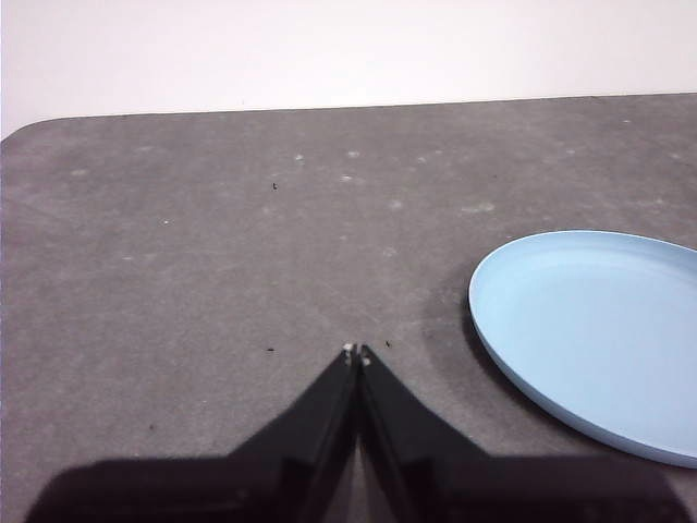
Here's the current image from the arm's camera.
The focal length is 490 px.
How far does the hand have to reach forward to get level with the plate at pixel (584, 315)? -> 17.8 centimeters
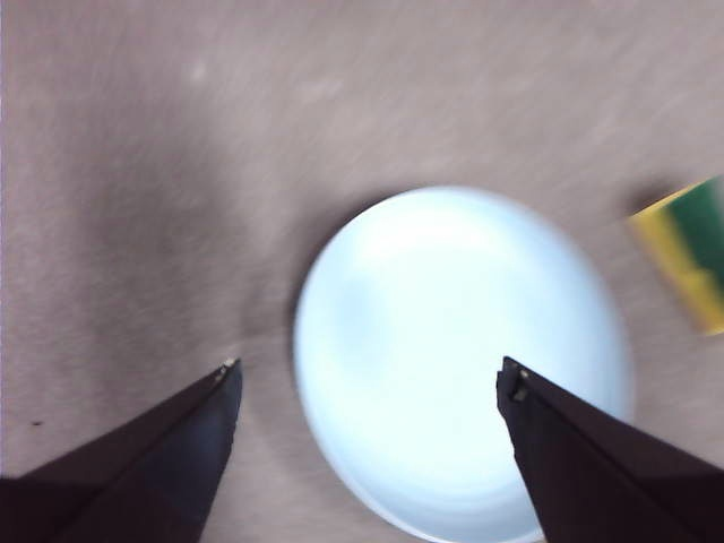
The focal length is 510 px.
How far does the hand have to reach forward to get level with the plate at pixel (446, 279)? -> 18.4 centimeters
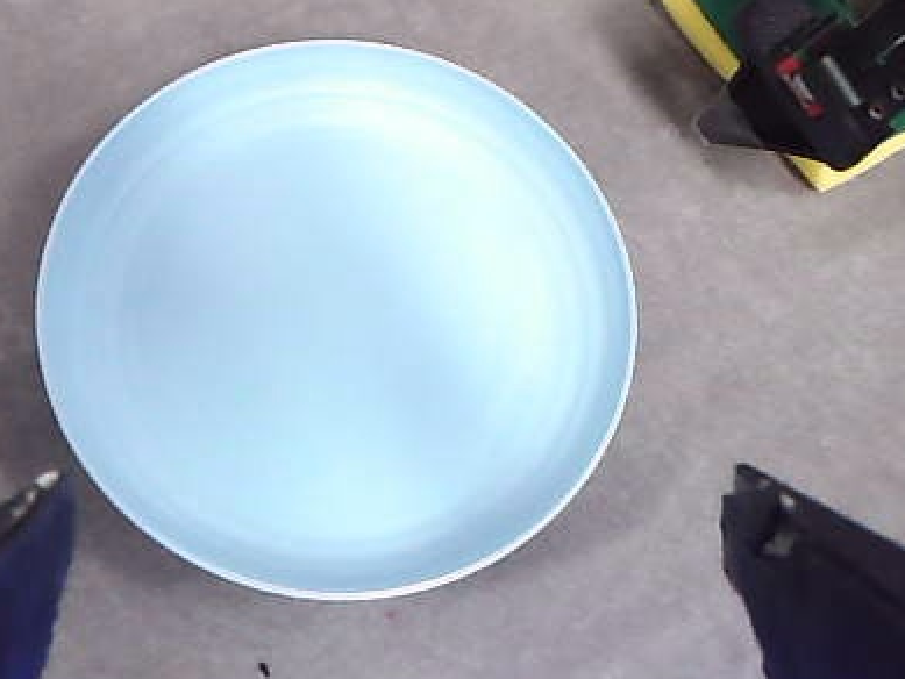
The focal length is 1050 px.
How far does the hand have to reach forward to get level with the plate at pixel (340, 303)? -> 23.6 centimeters
